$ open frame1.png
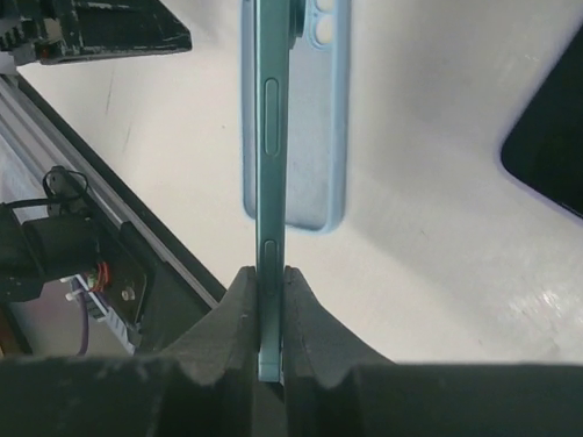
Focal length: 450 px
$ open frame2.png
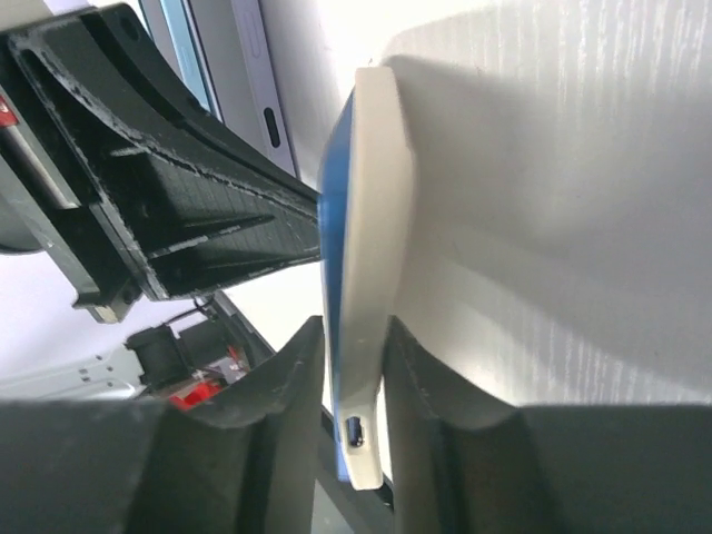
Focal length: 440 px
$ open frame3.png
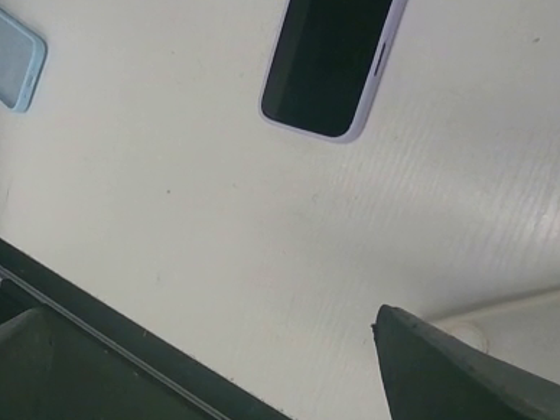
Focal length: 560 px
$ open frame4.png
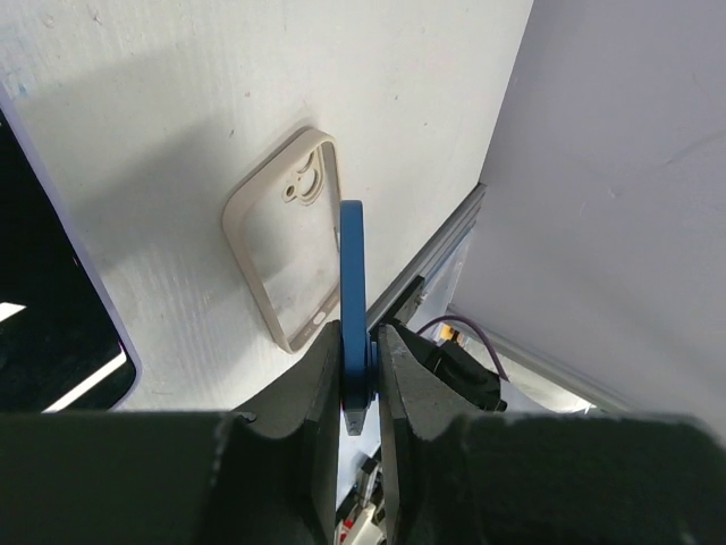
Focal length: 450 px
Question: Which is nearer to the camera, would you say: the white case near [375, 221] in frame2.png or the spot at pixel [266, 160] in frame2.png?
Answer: white case near [375, 221] in frame2.png

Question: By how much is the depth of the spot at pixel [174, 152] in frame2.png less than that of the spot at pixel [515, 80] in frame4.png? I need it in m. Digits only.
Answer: 0.411

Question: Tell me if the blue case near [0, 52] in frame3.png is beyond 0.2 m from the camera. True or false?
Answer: True

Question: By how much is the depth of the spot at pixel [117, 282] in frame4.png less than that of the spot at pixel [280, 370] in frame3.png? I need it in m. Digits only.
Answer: 0.212

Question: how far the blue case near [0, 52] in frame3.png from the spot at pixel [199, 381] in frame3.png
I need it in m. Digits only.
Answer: 0.383

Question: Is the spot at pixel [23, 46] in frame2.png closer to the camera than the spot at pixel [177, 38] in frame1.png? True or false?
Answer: True

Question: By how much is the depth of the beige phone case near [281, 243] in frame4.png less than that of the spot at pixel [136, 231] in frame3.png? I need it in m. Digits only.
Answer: 0.198

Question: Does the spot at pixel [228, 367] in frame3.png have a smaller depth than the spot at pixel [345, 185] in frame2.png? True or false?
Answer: False

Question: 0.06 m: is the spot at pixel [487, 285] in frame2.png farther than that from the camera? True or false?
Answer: True

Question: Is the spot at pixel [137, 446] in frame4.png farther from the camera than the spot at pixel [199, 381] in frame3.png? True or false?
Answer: False

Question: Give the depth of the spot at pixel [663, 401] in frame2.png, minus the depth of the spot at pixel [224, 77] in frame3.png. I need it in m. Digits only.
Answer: -0.307

